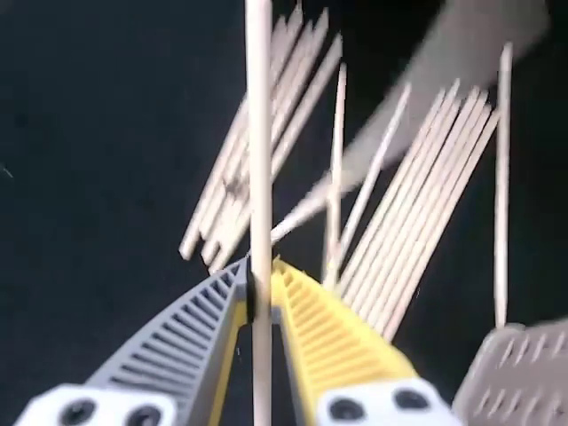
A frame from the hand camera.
If I drew a straight line from the basket near <524, 374> to the surface at <545, 315>, how long would it be? -> 2.9 inches
For this photo, is the surface at <545, 315> or the basket near <524, 374> closer to the camera? -> the basket near <524, 374>
What's the camera depth reading for the surface at <532, 89>? -> 11.7 inches
In terms of depth, which comes first from the camera: the surface at <451, 297> or the surface at <87, 67>? -> the surface at <451, 297>
